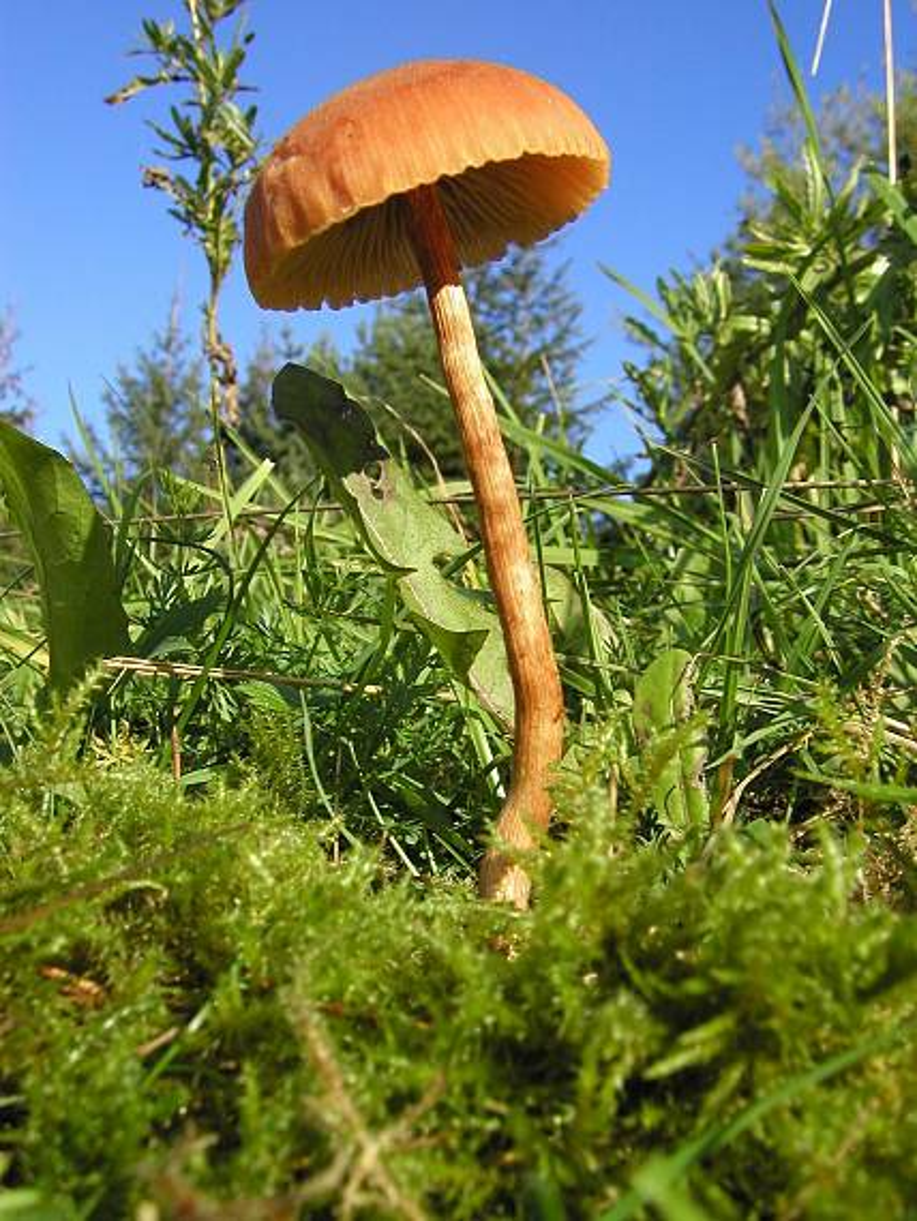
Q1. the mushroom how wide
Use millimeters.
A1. 41 millimetres

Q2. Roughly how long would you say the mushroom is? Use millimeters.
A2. 96 millimetres

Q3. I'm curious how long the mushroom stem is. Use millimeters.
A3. 83 millimetres

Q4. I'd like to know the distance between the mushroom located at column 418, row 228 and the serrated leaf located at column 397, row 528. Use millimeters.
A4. 36 millimetres

